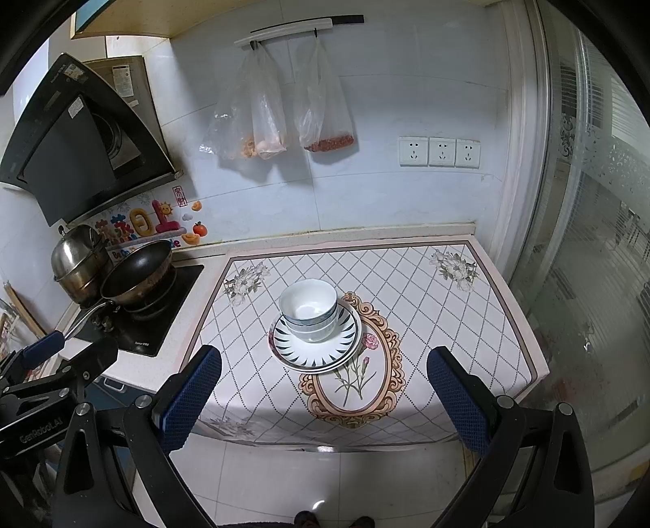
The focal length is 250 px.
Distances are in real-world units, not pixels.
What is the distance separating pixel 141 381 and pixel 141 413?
0.645 meters

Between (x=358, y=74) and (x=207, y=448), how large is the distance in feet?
5.406

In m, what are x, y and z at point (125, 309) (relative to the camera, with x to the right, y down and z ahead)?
(-0.641, 0.106, 0.625)

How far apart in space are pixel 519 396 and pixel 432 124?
734mm

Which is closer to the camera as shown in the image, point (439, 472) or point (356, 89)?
point (356, 89)

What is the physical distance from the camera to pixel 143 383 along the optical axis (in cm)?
48.7

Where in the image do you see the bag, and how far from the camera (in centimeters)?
[266, 118], 50.3 centimeters

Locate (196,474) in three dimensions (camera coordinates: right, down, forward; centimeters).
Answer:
(-65.2, 101.4, 86.1)

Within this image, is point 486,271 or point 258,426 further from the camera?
point 486,271

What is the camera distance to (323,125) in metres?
0.558

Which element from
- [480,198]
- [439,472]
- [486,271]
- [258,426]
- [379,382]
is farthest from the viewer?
[439,472]

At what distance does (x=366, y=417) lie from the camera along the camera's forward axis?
422 millimetres

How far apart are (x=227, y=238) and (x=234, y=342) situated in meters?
0.429

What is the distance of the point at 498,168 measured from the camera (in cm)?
60.8

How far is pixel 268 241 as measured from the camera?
2.757 ft

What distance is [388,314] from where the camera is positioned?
57.8 cm

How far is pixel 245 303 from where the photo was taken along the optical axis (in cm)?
66.9

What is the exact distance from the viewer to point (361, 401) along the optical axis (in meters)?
0.427
